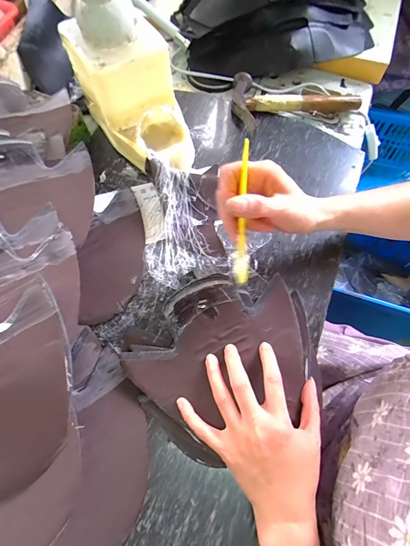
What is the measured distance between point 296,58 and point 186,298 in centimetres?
44.6

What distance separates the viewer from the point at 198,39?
19.79 inches

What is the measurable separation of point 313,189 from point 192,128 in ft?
0.683

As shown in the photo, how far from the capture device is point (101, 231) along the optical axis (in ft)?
1.281

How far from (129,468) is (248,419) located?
133 millimetres

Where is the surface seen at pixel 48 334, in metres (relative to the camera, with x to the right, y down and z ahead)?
(-0.147, 0.057, 0.286)

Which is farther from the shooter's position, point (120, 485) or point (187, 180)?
point (187, 180)

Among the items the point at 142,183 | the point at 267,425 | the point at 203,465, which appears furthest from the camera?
the point at 142,183

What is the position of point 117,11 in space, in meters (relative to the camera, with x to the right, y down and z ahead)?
(-0.096, -0.287, 0.322)

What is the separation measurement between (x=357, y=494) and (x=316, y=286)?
20.5 centimetres

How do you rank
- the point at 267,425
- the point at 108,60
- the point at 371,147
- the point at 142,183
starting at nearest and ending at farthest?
the point at 267,425 → the point at 108,60 → the point at 142,183 → the point at 371,147

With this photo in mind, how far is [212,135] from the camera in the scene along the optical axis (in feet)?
1.489

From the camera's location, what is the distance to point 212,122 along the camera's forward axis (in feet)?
1.518

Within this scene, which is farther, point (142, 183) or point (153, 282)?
point (142, 183)

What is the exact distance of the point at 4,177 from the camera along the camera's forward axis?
0.360 m

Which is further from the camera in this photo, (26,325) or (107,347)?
(107,347)

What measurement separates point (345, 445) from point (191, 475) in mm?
169

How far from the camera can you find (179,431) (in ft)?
1.024

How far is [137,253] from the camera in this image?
0.383 metres

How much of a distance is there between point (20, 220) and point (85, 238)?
0.073 metres

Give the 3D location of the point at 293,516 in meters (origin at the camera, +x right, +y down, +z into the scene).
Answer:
(0.075, 0.206, 0.262)

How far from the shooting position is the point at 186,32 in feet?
1.658

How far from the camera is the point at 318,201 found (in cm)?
30.2
